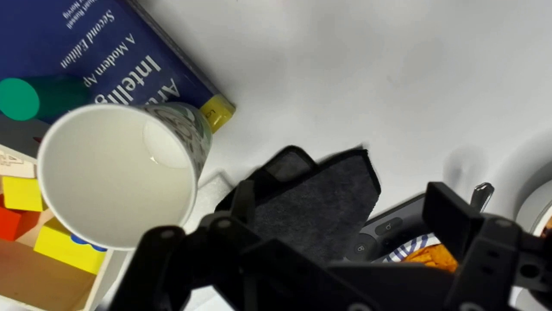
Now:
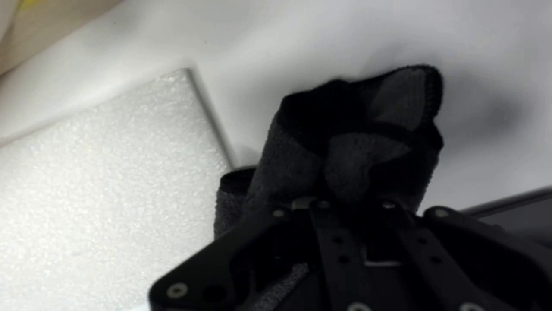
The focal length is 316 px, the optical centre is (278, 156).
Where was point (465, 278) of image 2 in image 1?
on the gripper
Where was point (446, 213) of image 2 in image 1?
on the gripper
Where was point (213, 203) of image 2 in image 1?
hidden
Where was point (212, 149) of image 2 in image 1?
hidden
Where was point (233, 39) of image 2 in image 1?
[244, 156]
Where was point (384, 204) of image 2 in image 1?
on the gripper
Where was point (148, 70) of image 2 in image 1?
[205, 179]
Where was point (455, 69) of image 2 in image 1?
[357, 148]
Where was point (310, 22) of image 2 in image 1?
[279, 141]
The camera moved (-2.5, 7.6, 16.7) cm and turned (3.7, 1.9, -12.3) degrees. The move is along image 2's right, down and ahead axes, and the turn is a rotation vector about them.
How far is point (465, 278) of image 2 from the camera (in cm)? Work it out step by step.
Match in image 1: it moves with the camera, so can't triangulate
Depth by eye ≈ 7.9 cm
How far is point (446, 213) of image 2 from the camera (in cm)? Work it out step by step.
Match in image 1: it moves with the camera, so can't triangulate
Depth by eye ≈ 11.9 cm
